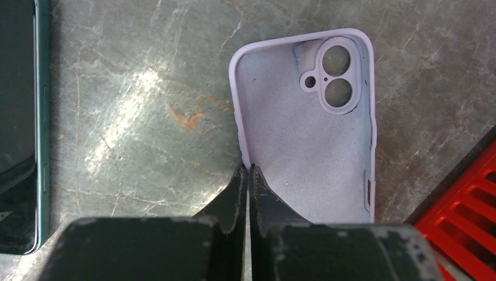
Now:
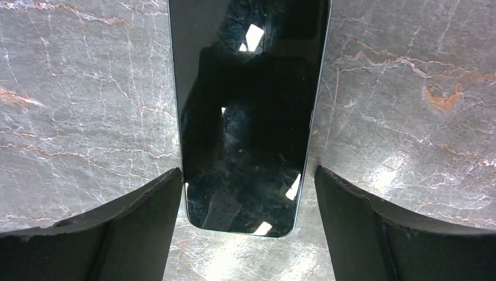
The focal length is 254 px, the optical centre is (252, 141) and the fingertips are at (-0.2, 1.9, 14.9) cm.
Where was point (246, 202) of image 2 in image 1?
out of view
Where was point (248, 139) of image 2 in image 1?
out of view
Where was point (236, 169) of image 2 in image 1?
out of view
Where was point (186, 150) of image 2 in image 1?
out of view
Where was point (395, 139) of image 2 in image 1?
[148, 153]
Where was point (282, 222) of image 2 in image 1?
[23, 235]
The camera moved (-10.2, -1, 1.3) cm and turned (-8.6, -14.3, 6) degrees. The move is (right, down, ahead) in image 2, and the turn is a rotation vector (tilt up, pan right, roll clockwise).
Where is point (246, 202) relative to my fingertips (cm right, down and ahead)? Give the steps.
In image 1: out of view, so can't triangulate
Depth: about 15.8 cm
Right of the camera = (x - centre x) * depth / focal length = (246 - 252) * 15.8 / 254 = -0.4 cm
Down from the camera = (y - centre y) * depth / focal length = (202 - 141) * 15.8 / 254 = 3.8 cm
Offset = (right, down, depth) - fingertips = (-0.4, 3.8, 15.8) - (-0.2, 1.9, 14.9) = (-0.2, 1.9, 0.9) cm
Between the fingers? no
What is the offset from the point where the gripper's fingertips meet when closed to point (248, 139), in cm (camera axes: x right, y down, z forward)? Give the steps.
In image 1: out of view, so can't triangulate
Depth: about 13.9 cm
Right of the camera = (x - centre x) * depth / focal length = (248 - 252) * 13.9 / 254 = -0.2 cm
Down from the camera = (y - centre y) * depth / focal length = (139 - 141) * 13.9 / 254 = -0.1 cm
Offset = (right, down, depth) - fingertips = (-0.2, -0.1, 13.9) - (-0.2, 1.9, 14.9) = (0.0, -2.0, -1.0) cm
Between the fingers? no
